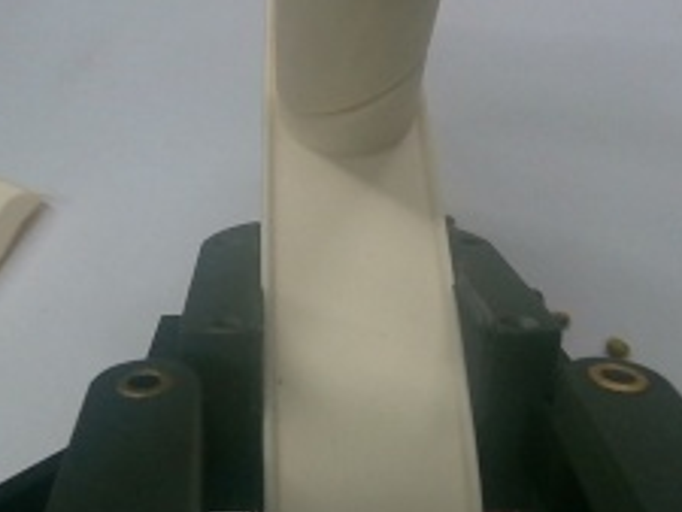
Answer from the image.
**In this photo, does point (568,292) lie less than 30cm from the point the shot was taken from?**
yes

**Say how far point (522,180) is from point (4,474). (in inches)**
7.5in

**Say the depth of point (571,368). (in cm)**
7.7cm

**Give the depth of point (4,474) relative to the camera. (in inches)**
8.0in

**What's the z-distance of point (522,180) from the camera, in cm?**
20.7cm

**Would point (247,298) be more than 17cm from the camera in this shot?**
no

